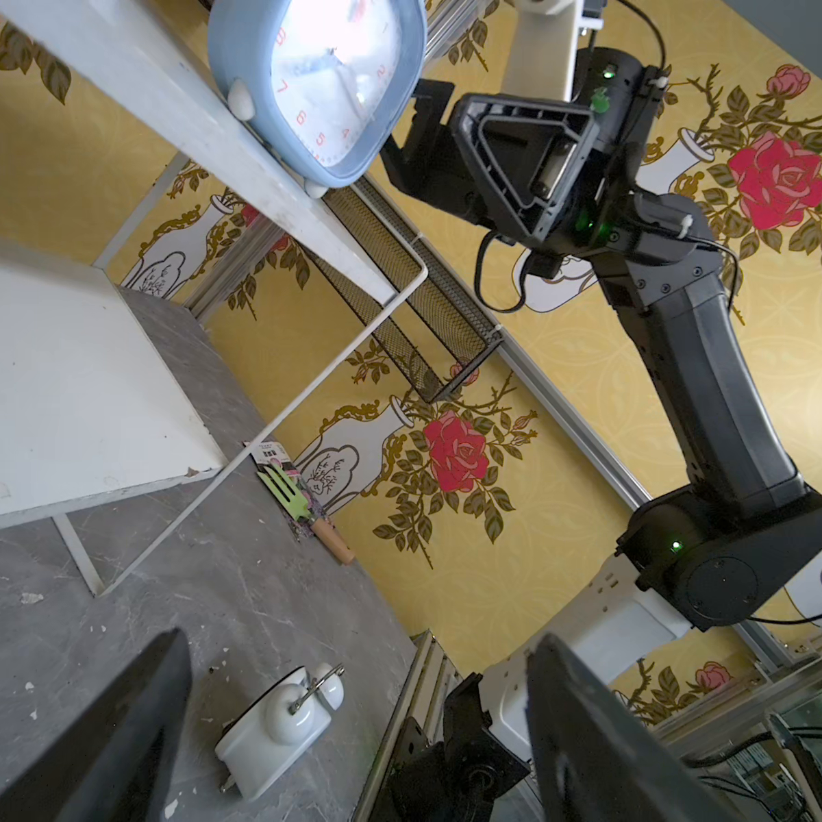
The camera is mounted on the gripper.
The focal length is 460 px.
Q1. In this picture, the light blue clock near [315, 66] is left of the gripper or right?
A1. left

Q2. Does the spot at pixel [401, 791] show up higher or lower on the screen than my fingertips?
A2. lower

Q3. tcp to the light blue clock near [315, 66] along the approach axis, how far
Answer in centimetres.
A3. 17

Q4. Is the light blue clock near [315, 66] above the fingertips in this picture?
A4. yes

